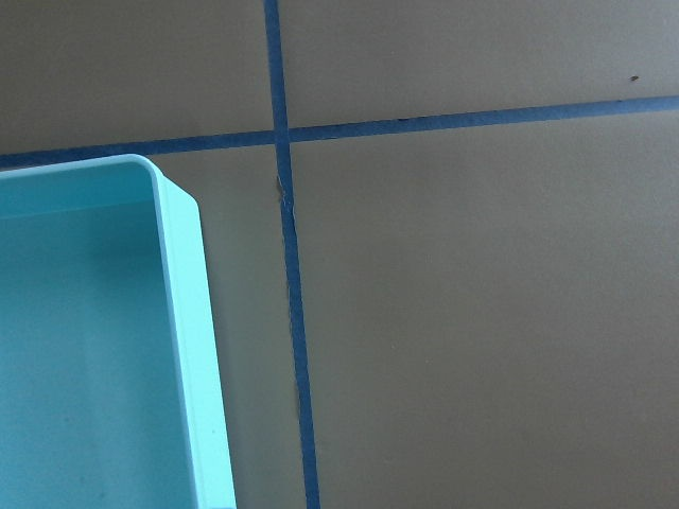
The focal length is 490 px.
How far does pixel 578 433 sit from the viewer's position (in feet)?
1.20

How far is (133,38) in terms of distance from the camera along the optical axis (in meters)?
0.36

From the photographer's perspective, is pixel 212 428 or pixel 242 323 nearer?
pixel 212 428

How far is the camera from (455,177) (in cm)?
36.2

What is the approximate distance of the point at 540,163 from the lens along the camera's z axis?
14.28 inches

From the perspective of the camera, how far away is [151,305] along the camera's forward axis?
1.174 feet

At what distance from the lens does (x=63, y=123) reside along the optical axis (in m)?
0.36

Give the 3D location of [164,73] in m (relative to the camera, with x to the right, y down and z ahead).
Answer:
(-0.129, -0.132, 0.360)

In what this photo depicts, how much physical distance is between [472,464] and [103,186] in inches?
12.63

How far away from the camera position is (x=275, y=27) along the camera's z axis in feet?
1.18

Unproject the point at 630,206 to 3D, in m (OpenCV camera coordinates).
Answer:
(0.215, -0.035, 0.363)

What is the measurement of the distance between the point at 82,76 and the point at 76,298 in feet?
0.53

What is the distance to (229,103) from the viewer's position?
1.183ft

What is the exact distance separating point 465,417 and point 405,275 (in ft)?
0.38

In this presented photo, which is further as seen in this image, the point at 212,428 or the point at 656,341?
the point at 656,341

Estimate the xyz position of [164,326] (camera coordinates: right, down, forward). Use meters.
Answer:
(-0.128, 0.053, 0.358)

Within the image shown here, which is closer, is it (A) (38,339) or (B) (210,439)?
(B) (210,439)

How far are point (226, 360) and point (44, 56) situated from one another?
10.26 inches

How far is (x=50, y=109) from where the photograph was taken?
1.180 ft

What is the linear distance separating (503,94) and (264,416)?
0.30m

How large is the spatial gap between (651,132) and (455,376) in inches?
9.18
